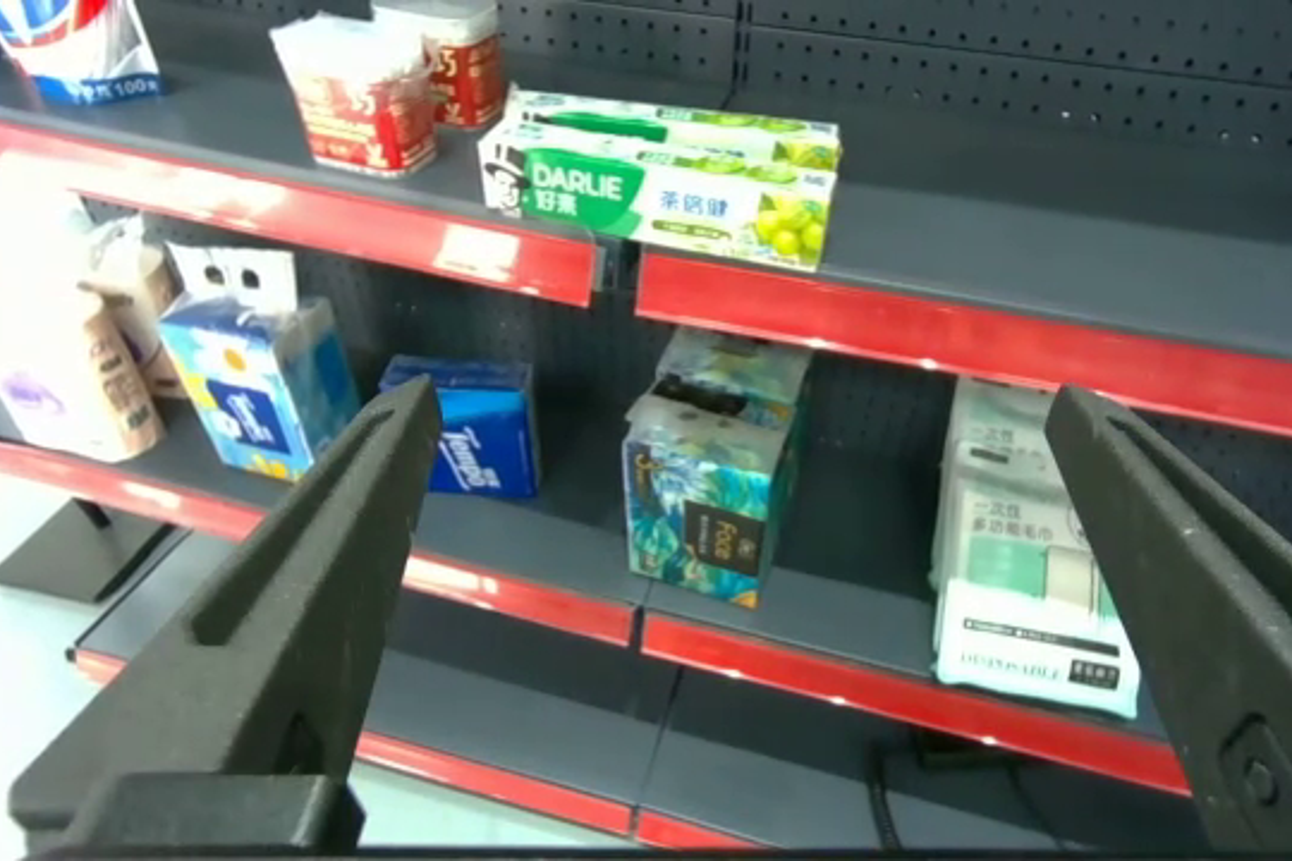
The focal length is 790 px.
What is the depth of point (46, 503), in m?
1.626
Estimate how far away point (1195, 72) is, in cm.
61.5
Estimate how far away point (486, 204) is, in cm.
51.2
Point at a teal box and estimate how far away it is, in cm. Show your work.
Pixel: (264, 369)
Edge pixels: (195, 405), (346, 359)
Apparent size = √((346 − 195)² + (405 − 359)²) = 158 px
True size ≈ 16.0 cm
Distance from the camera = focal length × true size / apparent size = 790 × 16.0 / 158 = 80.0 cm
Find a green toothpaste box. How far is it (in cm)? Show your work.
Pixel: (764, 139)
Edge pixels: (507, 111), (837, 147)
Apparent size = √((837 − 507)² + (147 − 111)²) = 332 px
True size ≈ 21.9 cm
Distance from the camera = focal length × true size / apparent size = 790 × 21.9 / 332 = 52.1 cm
